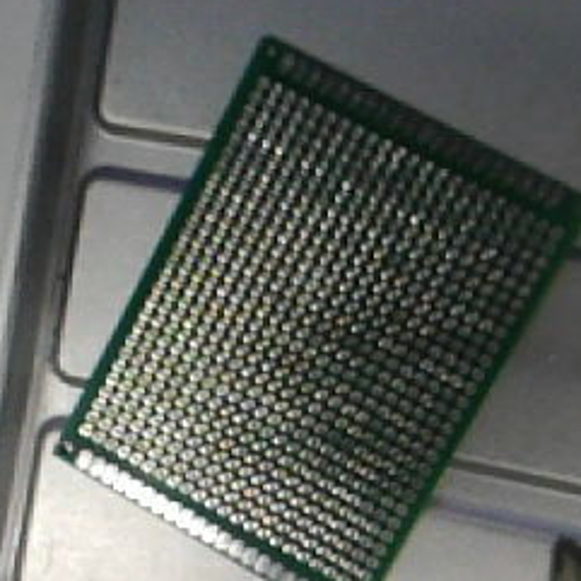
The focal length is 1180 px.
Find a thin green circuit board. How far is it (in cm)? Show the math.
Location: (355, 259)
Edge pixels: (209, 544), (430, 118)
Span in the image = √((430 − 209)² + (544 − 118)²) = 480 px
Real span ≈ 8.1 cm
Depth = focal length × real span / span in the image = 1180 × 8.1 / 480 = 19.9 cm
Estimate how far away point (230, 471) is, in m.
0.203
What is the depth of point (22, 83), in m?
0.211
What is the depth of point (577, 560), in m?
0.109
